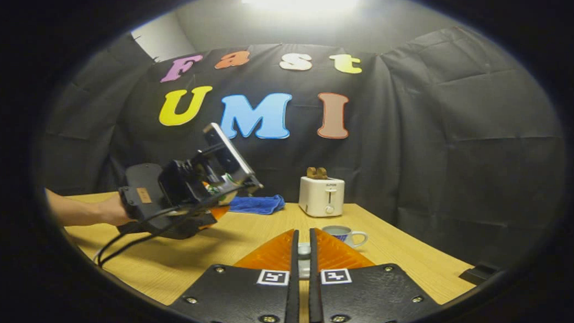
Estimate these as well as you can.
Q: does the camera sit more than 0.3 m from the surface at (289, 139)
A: yes
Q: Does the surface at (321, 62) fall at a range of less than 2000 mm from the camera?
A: yes
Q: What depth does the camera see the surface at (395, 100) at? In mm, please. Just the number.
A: 702
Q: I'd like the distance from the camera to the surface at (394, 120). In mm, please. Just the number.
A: 700
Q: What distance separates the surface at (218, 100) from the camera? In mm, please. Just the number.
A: 792
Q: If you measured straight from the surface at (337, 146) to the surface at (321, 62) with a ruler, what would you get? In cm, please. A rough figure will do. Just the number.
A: 60
